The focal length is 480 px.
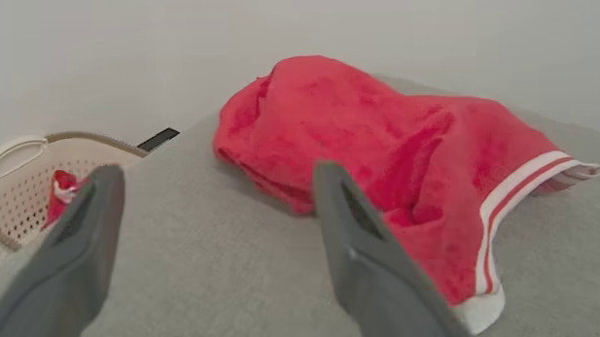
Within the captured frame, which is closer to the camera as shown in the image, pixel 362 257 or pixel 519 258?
pixel 362 257

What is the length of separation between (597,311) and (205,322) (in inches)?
7.98

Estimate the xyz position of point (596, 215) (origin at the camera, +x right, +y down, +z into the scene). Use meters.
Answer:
(0.183, 0.027, 0.333)

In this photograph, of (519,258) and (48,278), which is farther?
(519,258)

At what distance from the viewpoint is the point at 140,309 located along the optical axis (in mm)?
273

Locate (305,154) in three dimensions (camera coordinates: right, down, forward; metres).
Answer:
(0.003, -0.008, 0.298)

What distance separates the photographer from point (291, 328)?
0.267 meters

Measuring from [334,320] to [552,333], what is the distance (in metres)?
0.107

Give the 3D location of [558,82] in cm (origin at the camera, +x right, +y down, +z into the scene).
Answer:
(31.5, -10.8, 63.0)

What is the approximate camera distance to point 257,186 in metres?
0.354

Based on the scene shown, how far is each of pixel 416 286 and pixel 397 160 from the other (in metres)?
0.206

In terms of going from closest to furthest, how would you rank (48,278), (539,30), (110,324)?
1. (48,278)
2. (110,324)
3. (539,30)

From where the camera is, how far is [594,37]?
0.587m

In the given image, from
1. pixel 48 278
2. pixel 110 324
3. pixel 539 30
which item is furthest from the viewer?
pixel 539 30

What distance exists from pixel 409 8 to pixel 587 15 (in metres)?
0.199

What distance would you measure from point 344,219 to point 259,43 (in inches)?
29.10

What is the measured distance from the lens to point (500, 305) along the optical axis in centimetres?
27.7

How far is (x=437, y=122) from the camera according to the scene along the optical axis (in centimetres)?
27.7

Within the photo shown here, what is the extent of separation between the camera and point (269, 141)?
30.6cm

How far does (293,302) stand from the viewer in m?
0.278

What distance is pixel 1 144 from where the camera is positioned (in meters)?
0.668

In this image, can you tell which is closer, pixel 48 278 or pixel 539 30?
pixel 48 278

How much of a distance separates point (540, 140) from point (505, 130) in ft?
0.067
